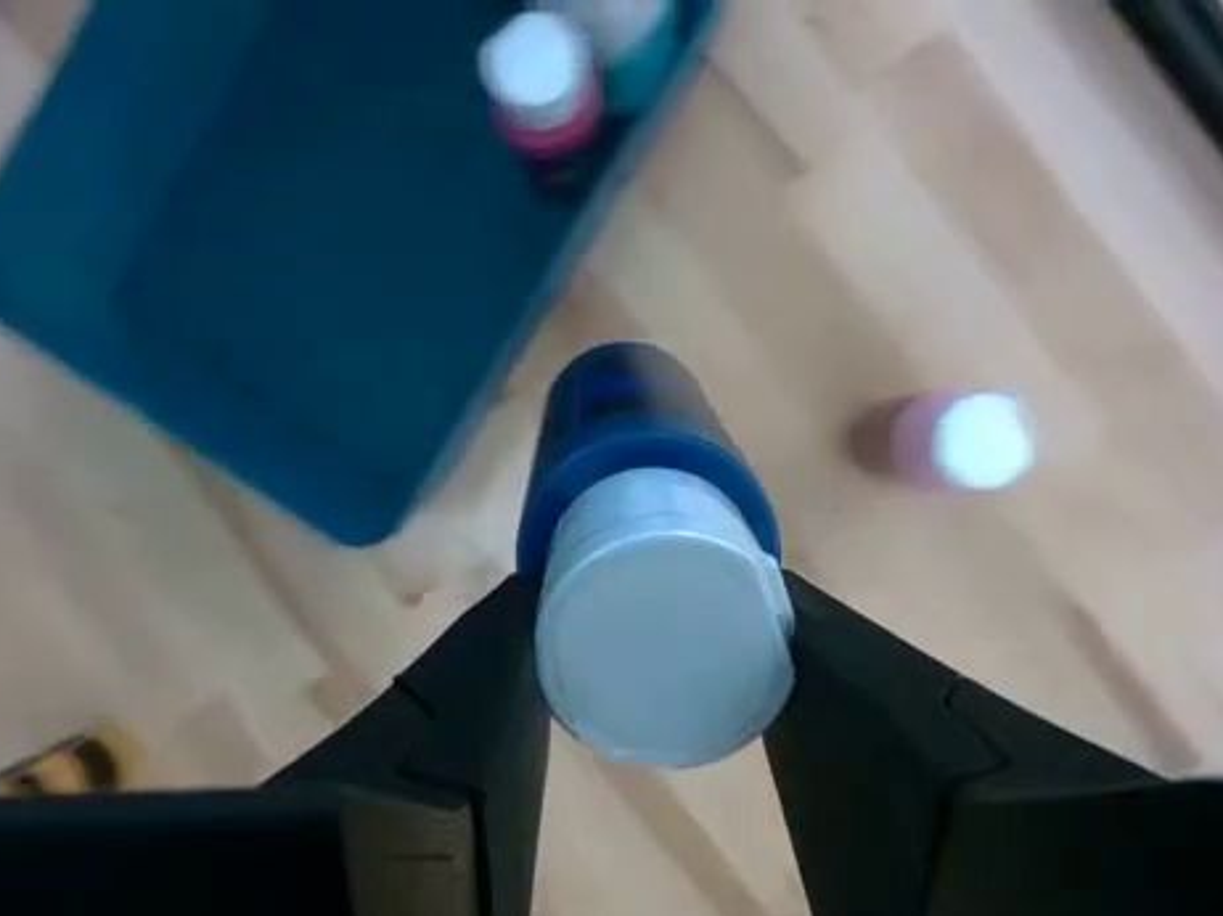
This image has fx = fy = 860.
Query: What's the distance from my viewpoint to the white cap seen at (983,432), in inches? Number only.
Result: 9.4
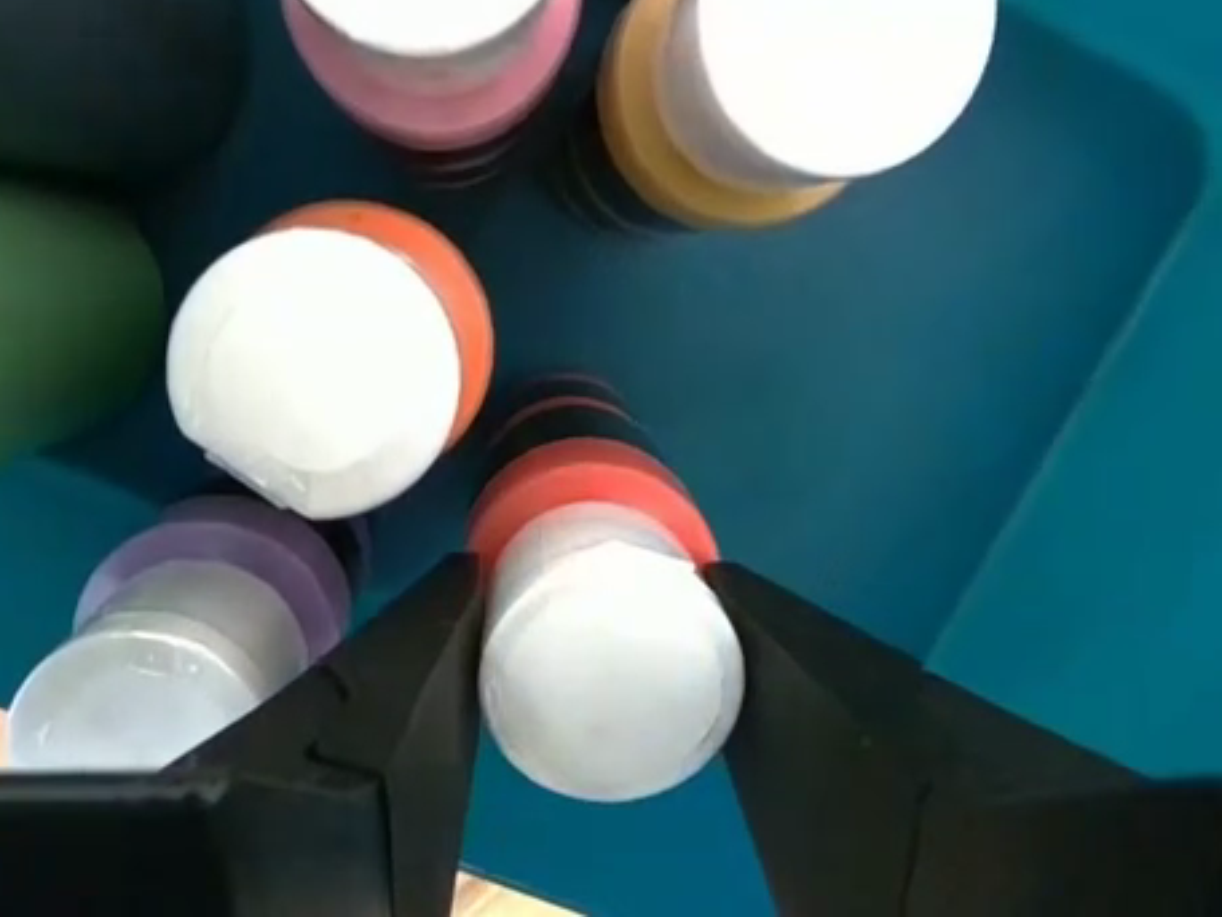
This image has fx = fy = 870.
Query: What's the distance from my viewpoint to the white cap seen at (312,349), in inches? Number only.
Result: 3.0
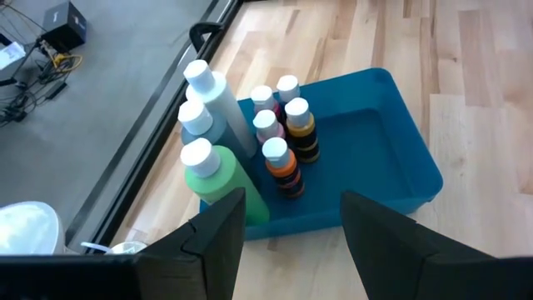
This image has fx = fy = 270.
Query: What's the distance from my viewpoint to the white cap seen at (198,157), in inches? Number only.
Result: 8.5
